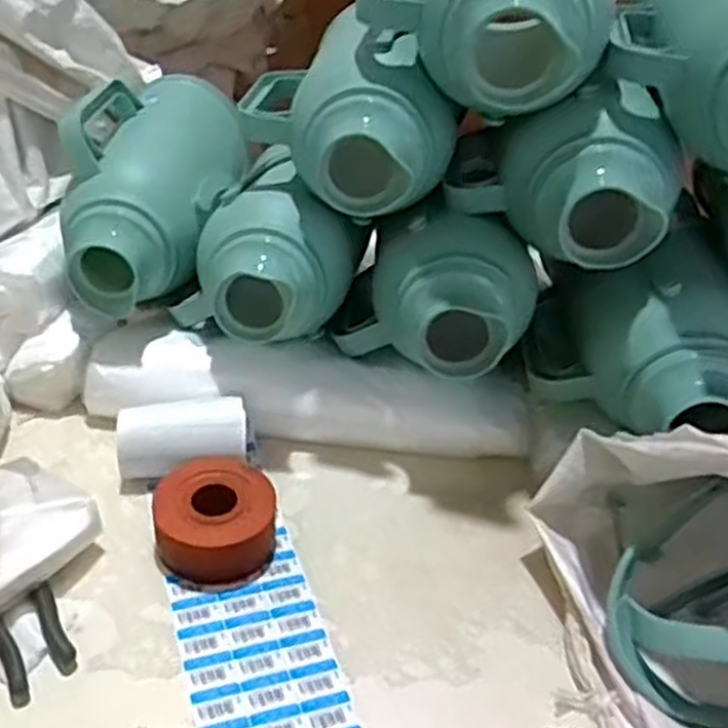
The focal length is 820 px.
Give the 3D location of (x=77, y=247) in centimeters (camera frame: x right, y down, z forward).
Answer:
(-26.2, -10.6, 73.4)

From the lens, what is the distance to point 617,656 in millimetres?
592

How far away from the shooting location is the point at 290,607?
0.628 m

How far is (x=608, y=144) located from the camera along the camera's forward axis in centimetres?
66.8

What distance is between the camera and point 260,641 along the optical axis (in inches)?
23.83

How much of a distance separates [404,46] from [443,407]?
0.318m

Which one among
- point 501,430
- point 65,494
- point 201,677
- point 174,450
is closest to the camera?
point 201,677

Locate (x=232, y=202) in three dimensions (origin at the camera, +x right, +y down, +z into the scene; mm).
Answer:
(-122, -150, 757)

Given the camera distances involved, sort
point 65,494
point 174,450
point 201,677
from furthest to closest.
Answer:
point 174,450 → point 65,494 → point 201,677

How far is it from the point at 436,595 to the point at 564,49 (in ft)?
1.360

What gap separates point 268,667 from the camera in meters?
0.588

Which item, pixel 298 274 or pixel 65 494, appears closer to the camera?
pixel 65 494

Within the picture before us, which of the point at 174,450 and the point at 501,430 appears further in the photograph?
the point at 501,430

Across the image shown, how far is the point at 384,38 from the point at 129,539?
1.552 ft

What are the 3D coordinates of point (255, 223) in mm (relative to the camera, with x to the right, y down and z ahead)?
(-98, -126, 734)

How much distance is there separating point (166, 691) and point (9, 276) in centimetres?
42.5

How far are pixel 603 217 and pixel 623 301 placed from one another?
100 millimetres

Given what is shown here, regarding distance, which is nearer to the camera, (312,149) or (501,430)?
(312,149)

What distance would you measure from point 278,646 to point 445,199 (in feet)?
1.340

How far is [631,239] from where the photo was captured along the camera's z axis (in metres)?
0.661

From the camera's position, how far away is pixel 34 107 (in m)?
0.864

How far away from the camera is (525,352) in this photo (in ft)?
2.559

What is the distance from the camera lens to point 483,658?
2.011 feet
